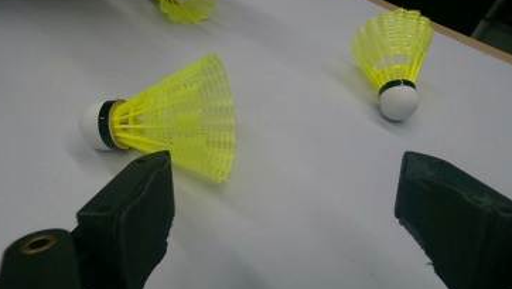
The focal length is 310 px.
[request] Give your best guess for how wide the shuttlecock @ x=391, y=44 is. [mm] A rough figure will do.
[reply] 54 mm.
